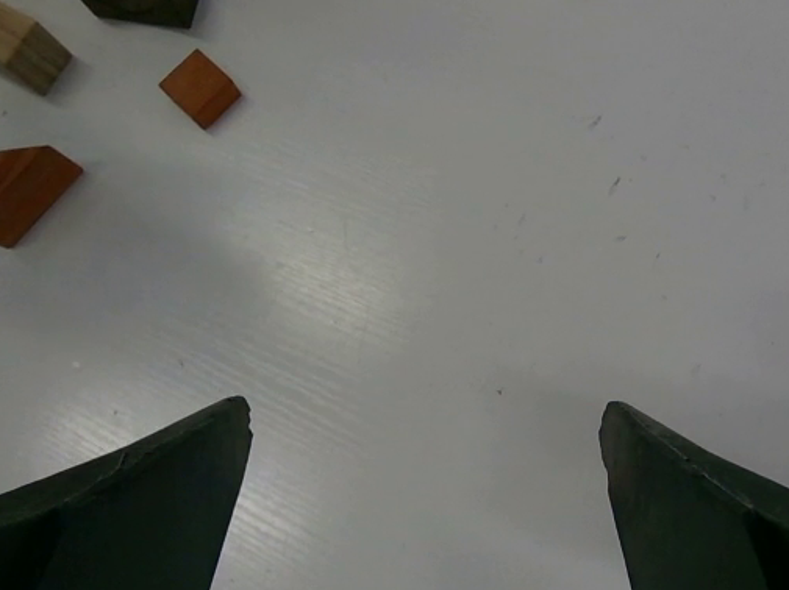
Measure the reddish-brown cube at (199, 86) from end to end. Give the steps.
True size: about 3.3 cm
Opposite edges: (178, 65), (224, 111)
Apparent size = sqrt((224 - 178)^2 + (111 - 65)^2) = 65 px
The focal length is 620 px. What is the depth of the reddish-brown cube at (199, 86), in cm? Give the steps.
Depth = focal length * true size / apparent size = 620 * 3.3 / 65 = 31.5 cm
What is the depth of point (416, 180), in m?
0.324
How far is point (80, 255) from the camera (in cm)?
32.9
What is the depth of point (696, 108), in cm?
32.0
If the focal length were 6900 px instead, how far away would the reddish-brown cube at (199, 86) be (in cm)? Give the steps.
Depth = focal length * true size / apparent size = 6900 * 3.3 / 65 = 350.3 cm
